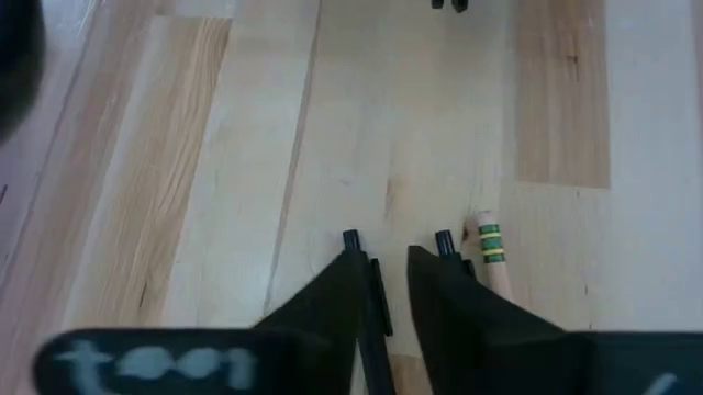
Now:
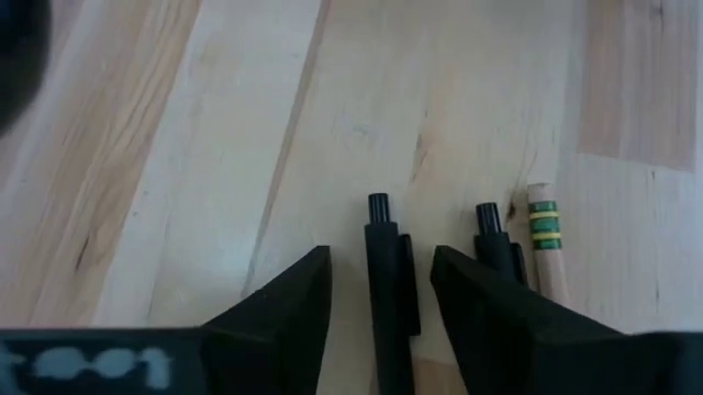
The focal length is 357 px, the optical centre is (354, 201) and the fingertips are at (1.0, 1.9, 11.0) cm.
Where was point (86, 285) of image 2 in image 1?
[149, 318]
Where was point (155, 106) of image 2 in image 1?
[186, 176]
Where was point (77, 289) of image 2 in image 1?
[142, 320]
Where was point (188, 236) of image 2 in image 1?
[219, 276]
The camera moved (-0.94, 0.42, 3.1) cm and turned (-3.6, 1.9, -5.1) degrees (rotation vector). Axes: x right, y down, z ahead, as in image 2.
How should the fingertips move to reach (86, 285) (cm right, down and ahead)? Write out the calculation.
Same point in image 1: (149, 318)
Lens distortion: small
With the camera's turn undone = (149, 318) rotated by (3.6, -1.9, 5.1) degrees = (128, 277)
Parallax in x = 128 - 86 = 42 px
Pixels from centre = 128 - 354 = -226 px
Depth = (focal length * move right - pixels from centre * move ahead) / parallax = (357 * (-0.94) - (-226) * 3.1) / 42 = (-335.58 - (-700.6)) / 42 = 365.02 / 42 = 8.7 cm
Right of the camera = (x - centre x) * depth / focal length = (86 - 354) * 8.7 / 357 = -6.5 cm
Down from the camera = (y - centre y) * depth / focal length = (285 - 201) * 8.7 / 357 = 2.0 cm
Offset = (right, down, depth) - fingertips = (-6.5, 2.0, 8.7) - (1.0, 1.9, 11.0) = (-7.5, 0.1, -2.3) cm
Would closing now pinch that exact spot? no
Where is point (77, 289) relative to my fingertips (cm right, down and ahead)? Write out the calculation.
Same point in image 1: (142, 320)
Lens distortion: small
With the camera's turn undone = (142, 320) rotated by (3.6, -1.9, 5.1) degrees = (121, 278)
Parallax in x = 121 - 77 = 44 px
Pixels from centre = 121 - 354 = -233 px
Depth = (focal length * move right - pixels from centre * move ahead) / parallax = (357 * (-0.94) - (-233) * 3.1) / 44 = (-335.58 - (-722.3)) / 44 = 386.72 / 44 = 8.8 cm
Right of the camera = (x - centre x) * depth / focal length = (77 - 354) * 8.8 / 357 = -6.8 cm
Down from the camera = (y - centre y) * depth / focal length = (289 - 201) * 8.8 / 357 = 2.2 cm
Offset = (right, down, depth) - fingertips = (-6.8, 2.2, 8.8) - (1.0, 1.9, 11.0) = (-7.8, 0.3, -2.2) cm
Would closing now pinch that exact spot? no
